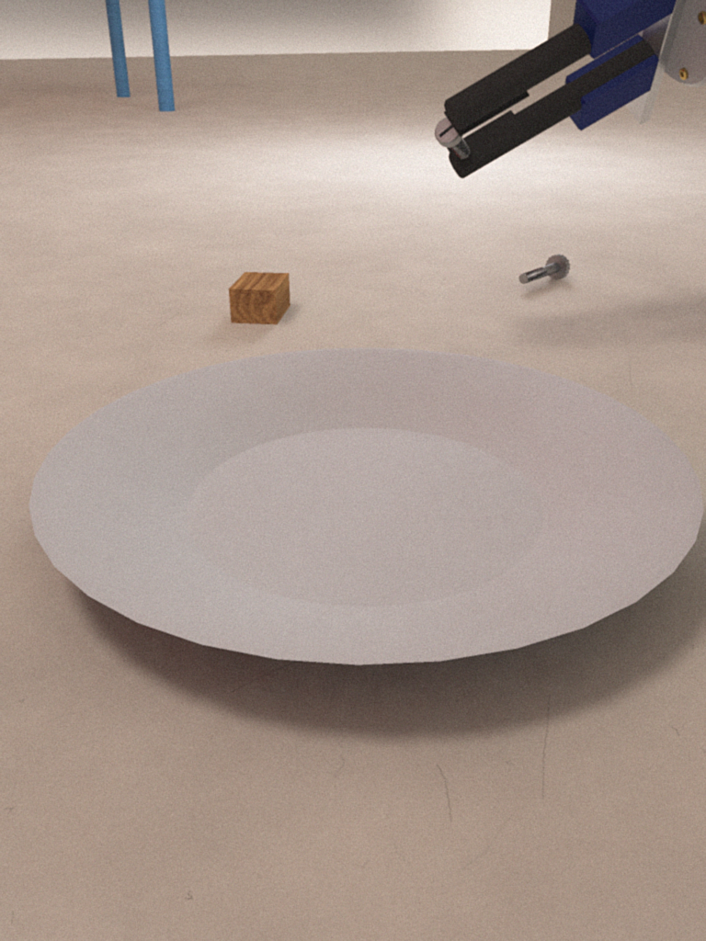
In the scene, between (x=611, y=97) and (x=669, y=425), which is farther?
(x=611, y=97)

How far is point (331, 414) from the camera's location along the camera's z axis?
313 millimetres

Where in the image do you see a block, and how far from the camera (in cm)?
(259, 298), 42.5 cm

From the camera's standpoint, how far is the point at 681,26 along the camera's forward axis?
354 mm

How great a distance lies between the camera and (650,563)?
0.20m

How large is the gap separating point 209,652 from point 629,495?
125mm

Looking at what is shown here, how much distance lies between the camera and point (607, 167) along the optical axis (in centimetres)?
89.3

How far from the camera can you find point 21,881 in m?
0.15

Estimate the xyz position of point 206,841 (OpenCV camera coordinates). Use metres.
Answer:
(-0.027, 0.068, 0.158)

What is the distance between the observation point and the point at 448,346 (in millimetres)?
399

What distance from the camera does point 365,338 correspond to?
41.0cm

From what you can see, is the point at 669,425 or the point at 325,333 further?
the point at 325,333

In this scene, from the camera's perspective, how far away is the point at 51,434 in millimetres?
316

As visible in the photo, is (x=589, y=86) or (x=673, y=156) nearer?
(x=589, y=86)

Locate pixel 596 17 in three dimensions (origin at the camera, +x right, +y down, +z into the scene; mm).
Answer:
(92, -171, 324)

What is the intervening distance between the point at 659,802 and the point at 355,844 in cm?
5.9

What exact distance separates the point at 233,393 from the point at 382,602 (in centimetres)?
12.5

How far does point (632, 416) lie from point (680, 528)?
0.07 m
